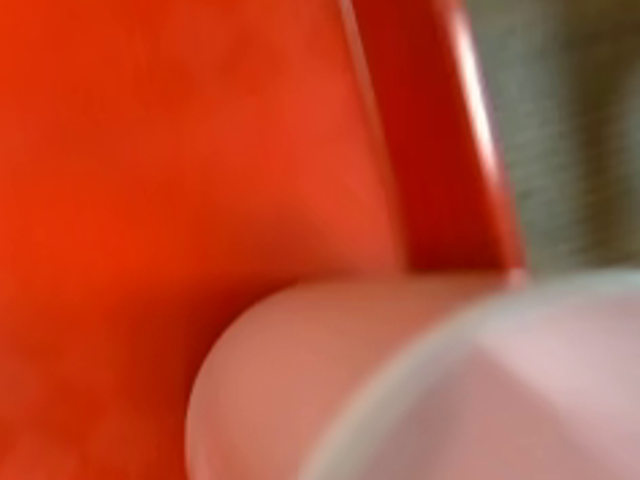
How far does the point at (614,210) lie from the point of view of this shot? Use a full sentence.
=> Looking through the camera, the point at (614,210) is about 0.200 m away.
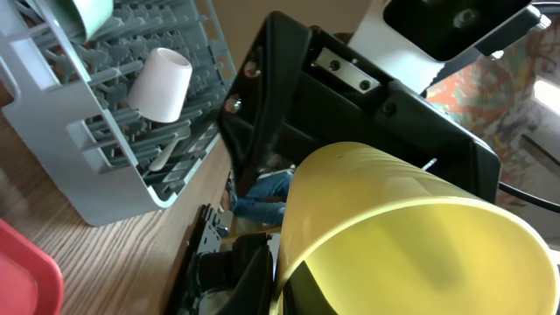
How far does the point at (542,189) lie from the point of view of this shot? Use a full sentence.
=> Looking through the camera, the point at (542,189) is about 2.364 m away.
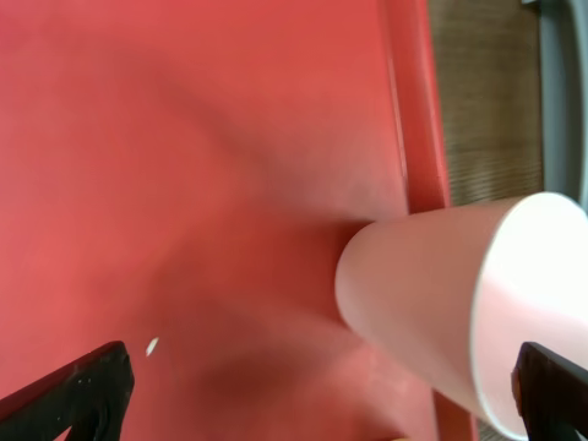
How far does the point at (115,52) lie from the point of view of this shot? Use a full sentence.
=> Looking through the camera, the point at (115,52) is about 0.142 m away.
